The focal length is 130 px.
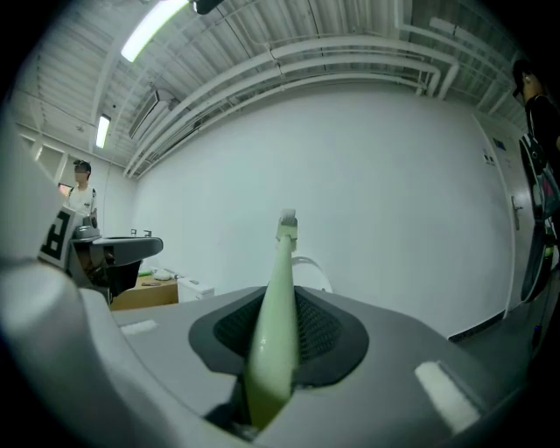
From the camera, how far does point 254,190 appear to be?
972 mm

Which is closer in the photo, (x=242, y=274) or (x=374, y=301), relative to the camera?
(x=374, y=301)

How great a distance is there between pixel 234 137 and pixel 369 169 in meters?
1.282

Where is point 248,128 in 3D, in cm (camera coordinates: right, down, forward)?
(-34.5, -95.5, 115.7)

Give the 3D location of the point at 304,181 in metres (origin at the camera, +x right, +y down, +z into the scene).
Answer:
(0.146, -0.266, 0.841)

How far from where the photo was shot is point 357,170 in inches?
28.82

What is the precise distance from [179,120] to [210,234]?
159.6 cm

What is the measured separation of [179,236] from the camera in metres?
1.233

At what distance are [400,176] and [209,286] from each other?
150.0cm

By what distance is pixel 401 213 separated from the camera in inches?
23.70

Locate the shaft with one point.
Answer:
(273,324)

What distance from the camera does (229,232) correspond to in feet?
3.227

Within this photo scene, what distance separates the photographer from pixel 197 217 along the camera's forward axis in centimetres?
116.3

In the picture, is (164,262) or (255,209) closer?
(255,209)

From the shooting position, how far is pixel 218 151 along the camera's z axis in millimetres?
1247

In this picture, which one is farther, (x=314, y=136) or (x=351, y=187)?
(x=314, y=136)

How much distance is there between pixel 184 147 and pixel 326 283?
252.8 cm

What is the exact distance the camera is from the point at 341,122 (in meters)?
0.823
